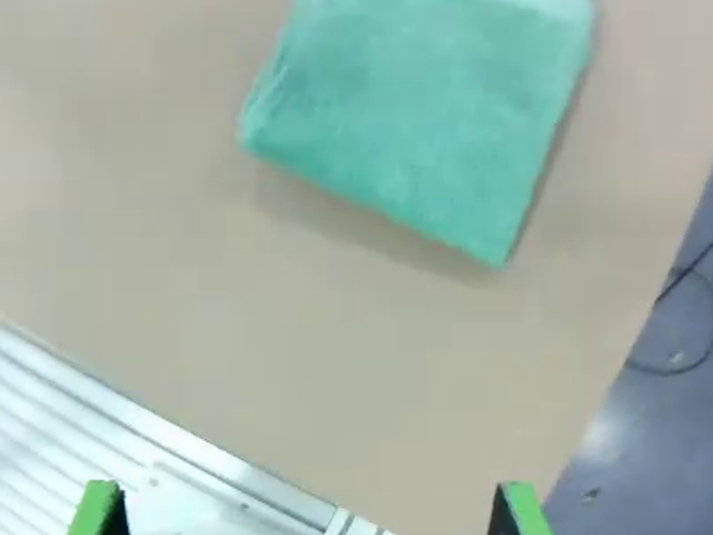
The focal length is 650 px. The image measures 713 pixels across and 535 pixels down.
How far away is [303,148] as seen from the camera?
354 millimetres

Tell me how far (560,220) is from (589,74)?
0.092 meters

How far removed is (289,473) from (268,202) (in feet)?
0.589

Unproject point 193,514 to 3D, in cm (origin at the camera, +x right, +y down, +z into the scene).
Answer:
(-15.4, 23.4, 56.9)

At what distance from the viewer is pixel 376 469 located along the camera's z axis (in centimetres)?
40.6

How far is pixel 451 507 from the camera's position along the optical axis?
0.400 meters

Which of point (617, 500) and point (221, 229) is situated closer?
point (221, 229)

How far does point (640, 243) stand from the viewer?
0.369m

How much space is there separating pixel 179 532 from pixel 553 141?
1.553 feet

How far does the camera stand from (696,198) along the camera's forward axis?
1.182 ft

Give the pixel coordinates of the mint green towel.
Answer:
(428, 70)

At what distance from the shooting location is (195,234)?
415mm

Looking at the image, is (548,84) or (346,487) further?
(346,487)

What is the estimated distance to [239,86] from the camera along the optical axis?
1.318 ft

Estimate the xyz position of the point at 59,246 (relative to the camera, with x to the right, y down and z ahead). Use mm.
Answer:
(-214, -17, 434)

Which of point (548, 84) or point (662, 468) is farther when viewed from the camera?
point (662, 468)

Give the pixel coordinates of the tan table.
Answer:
(8, 98)

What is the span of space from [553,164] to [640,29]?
106 millimetres

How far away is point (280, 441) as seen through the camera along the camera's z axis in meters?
0.415
